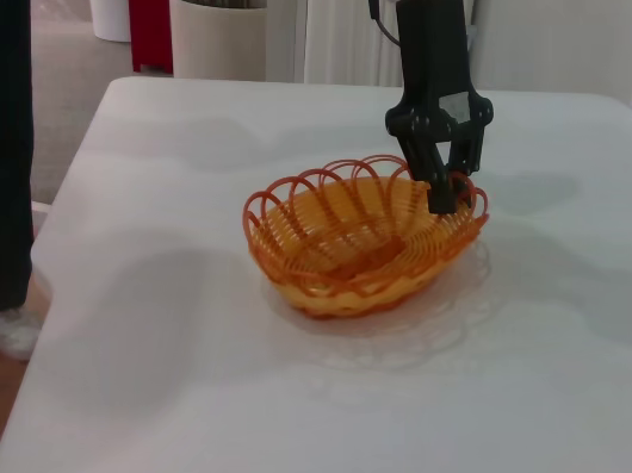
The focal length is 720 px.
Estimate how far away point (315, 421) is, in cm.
35.5
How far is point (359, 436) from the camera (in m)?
0.348
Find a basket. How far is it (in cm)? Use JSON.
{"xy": [353, 243], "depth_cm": 50.8}
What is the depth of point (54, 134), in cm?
257.9
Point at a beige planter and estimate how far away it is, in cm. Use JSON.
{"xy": [218, 43], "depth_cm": 248.2}
